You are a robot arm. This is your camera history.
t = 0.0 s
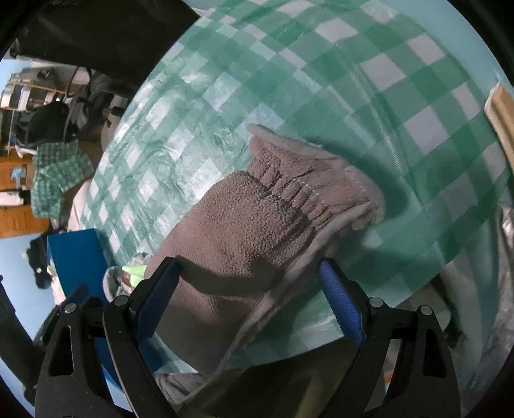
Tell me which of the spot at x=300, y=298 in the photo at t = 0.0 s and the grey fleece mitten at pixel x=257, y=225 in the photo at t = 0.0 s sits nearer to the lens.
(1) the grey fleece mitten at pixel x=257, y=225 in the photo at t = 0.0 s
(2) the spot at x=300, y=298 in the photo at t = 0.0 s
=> 1
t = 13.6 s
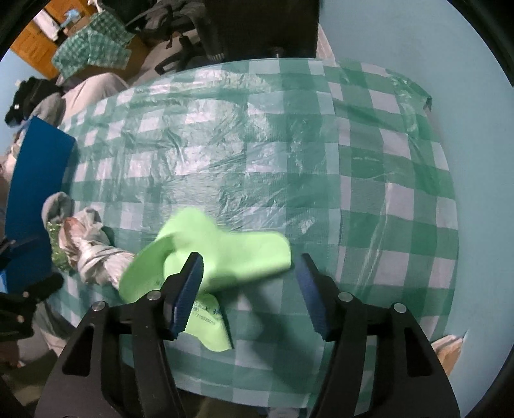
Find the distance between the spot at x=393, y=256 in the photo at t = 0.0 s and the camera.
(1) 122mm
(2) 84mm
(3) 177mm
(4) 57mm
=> 1
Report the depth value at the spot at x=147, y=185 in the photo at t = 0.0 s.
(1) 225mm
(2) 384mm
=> 1
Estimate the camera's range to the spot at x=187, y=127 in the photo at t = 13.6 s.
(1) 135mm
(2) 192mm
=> 2
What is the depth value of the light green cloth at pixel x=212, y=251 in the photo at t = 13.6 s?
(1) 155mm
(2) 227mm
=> 1
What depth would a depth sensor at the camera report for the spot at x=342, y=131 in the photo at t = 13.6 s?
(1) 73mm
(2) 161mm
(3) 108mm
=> 2
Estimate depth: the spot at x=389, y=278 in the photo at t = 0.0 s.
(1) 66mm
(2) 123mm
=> 2
